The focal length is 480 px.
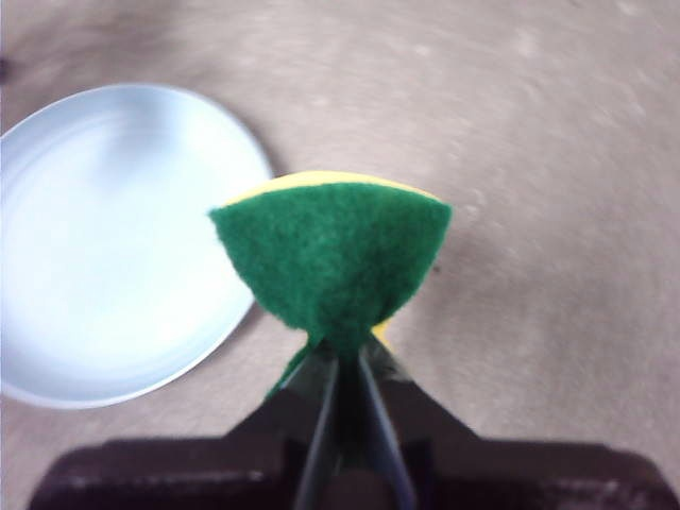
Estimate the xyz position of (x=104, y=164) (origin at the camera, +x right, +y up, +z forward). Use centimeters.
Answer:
(-16.2, 5.9, 32.0)

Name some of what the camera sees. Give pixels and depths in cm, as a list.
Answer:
- plate [118, 244]: 30.2 cm
- cloth [332, 256]: 12.3 cm

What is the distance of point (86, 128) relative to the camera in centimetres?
32.3

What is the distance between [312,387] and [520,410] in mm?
211

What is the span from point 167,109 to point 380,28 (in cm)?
16.6

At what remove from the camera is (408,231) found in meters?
0.13

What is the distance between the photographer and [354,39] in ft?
1.17

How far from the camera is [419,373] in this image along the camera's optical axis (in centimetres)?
27.8

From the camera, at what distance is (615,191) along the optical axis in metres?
0.31

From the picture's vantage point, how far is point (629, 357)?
28.0 cm

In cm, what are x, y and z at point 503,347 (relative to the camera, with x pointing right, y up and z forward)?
(9.1, -5.6, 28.2)

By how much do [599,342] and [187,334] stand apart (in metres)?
0.24

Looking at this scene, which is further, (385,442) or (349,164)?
(349,164)

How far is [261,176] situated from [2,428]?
0.682 feet

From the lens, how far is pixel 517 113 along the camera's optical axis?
33.2 cm

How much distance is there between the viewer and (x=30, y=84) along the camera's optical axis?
0.35m

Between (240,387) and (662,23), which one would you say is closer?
(240,387)

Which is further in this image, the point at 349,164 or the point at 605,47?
the point at 605,47
